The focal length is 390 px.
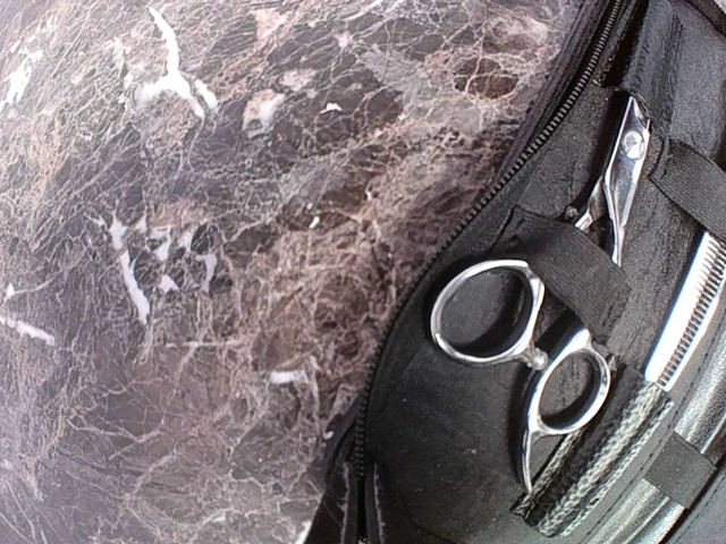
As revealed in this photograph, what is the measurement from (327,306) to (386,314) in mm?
17

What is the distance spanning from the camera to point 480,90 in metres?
0.104

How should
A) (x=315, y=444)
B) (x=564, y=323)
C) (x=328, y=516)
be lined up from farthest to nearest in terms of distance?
(x=315, y=444)
(x=564, y=323)
(x=328, y=516)

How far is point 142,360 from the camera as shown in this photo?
11.9 centimetres

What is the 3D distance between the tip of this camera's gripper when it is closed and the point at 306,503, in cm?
3.2

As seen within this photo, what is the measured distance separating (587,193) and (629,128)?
0.079ft

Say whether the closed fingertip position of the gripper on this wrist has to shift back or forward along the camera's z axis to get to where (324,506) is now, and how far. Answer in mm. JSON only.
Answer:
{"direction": "back", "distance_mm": 22}

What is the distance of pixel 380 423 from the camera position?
0.330 ft

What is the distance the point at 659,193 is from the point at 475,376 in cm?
7.7

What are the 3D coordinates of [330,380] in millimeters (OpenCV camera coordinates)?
(-6, 31, 109)

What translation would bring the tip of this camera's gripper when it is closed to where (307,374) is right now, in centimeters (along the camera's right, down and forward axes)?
(-1.6, -2.5, 1.8)

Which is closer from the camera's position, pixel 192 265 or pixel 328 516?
pixel 328 516

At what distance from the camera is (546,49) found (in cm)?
10.0

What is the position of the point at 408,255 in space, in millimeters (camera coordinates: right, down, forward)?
(15, -5, 106)

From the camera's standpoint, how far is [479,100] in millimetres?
104

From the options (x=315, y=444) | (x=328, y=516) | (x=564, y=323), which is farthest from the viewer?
(x=315, y=444)

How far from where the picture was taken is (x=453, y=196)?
10.5cm

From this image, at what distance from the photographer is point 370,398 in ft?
0.331

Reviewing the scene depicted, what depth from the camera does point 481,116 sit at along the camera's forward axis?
0.104 m

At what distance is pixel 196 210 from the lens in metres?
0.116

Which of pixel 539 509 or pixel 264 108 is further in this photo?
pixel 264 108

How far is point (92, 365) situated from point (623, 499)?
190 mm

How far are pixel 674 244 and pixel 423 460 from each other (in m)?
0.097

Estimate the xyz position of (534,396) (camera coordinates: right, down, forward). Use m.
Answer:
(0.047, 0.032, 0.090)

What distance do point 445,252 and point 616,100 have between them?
2.71 inches

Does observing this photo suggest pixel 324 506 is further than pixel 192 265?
No

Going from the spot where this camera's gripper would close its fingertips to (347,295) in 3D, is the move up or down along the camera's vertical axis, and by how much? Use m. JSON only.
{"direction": "up", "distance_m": 0.048}
